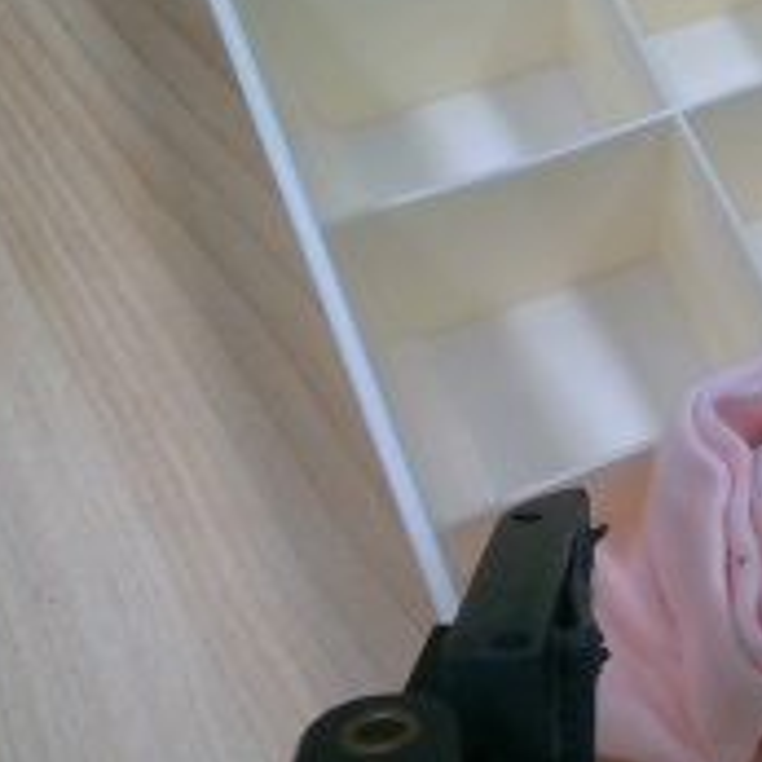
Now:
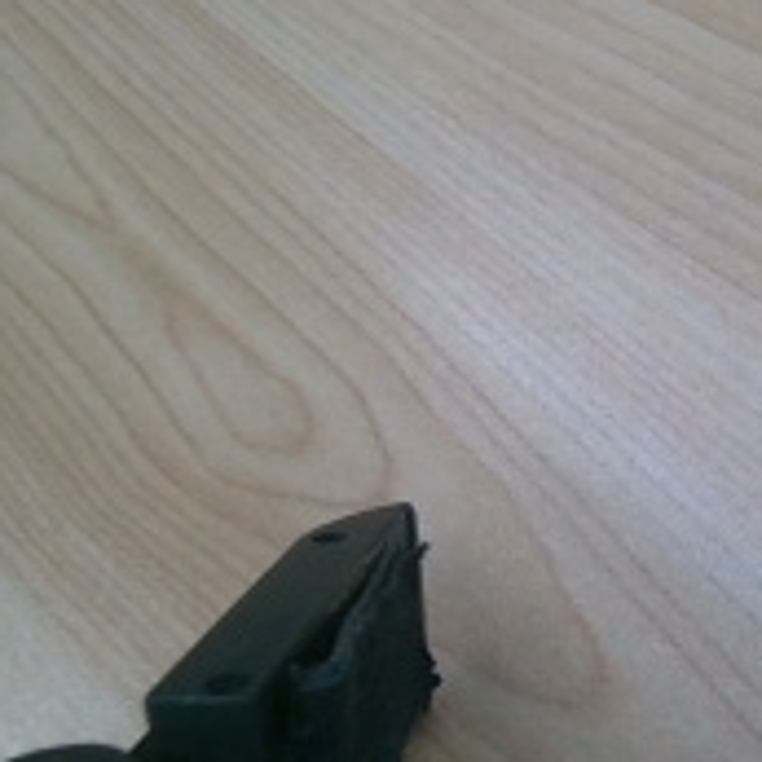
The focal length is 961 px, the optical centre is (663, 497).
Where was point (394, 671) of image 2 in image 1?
on the gripper
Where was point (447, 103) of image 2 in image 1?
out of view
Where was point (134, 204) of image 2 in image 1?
out of view
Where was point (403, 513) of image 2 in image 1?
on the gripper
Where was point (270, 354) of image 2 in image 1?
out of view
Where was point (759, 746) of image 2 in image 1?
out of view
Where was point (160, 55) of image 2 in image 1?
out of view
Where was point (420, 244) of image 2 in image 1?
out of view
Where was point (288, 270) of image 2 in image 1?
out of view
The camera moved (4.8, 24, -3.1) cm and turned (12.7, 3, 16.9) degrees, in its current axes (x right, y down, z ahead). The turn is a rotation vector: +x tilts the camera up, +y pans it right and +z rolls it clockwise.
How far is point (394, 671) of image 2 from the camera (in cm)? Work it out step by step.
Match in image 1: it moves with the camera, so can't triangulate
Depth ≈ 8.0 cm
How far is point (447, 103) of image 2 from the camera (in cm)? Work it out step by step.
Match in image 1: out of view, so can't triangulate
Depth ≈ 15.3 cm
